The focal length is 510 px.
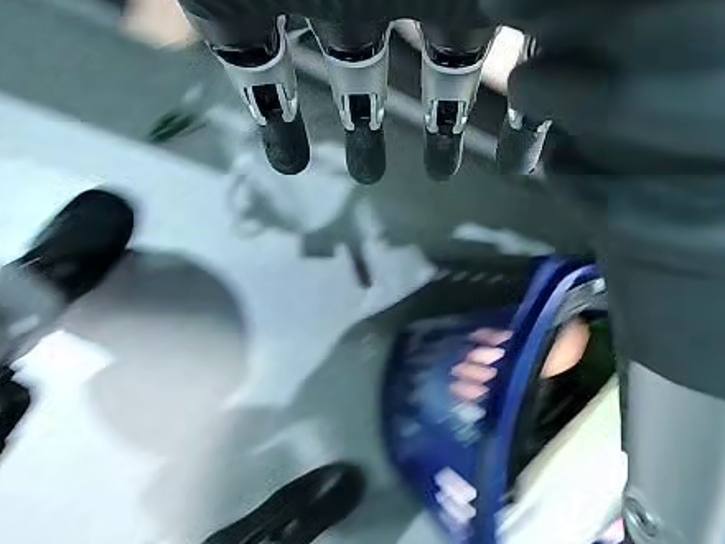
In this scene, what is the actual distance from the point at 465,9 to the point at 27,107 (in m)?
0.625

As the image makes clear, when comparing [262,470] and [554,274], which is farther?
[262,470]

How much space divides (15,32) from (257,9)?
61.9cm

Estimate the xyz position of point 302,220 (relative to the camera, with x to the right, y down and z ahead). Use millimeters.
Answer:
(-74, -64, 654)

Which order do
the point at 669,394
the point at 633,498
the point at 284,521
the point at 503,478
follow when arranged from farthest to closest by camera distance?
1. the point at 284,521
2. the point at 503,478
3. the point at 633,498
4. the point at 669,394

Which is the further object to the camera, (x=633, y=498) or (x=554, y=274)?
(x=554, y=274)

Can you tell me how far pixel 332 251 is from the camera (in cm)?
66.5

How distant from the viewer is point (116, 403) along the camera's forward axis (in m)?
0.607

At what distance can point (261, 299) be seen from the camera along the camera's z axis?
644mm

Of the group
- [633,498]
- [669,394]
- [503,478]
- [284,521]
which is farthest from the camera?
[284,521]

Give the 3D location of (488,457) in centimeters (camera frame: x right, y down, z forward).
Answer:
(8.3, 12.2, 32.9)

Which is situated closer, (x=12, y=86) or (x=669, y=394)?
(x=669, y=394)

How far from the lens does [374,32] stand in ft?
0.440

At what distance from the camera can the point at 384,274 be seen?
2.245 feet

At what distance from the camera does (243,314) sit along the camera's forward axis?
64.0cm

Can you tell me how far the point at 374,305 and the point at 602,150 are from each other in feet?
2.051

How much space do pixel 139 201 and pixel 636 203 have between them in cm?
61.7

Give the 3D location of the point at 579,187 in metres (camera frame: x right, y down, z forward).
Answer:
(0.029, -0.011, 0.068)

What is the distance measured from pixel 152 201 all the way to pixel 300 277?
0.611 feet

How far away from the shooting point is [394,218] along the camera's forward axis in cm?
68.5

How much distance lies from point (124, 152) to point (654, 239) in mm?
626

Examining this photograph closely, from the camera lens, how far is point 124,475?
611 mm

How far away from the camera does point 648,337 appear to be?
7.5 centimetres
